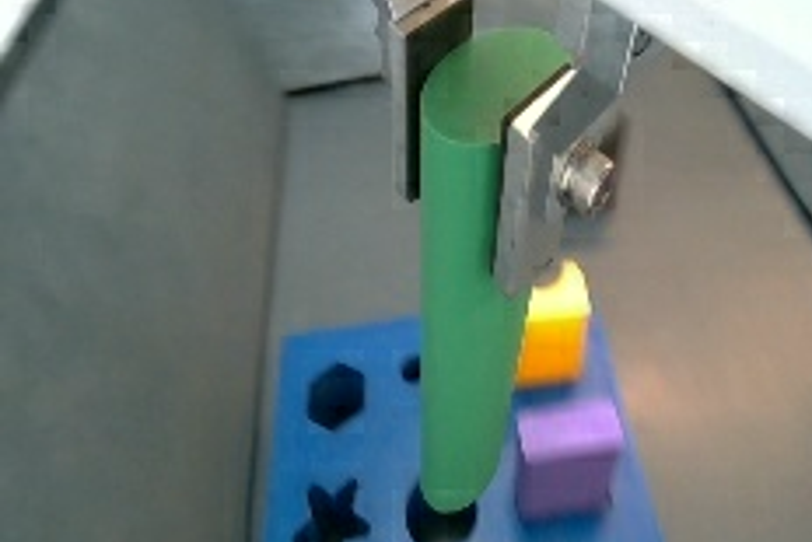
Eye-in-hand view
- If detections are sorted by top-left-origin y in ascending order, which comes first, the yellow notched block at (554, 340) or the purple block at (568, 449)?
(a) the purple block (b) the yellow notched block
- b
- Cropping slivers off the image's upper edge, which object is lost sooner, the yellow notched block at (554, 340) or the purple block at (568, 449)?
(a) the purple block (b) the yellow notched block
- b
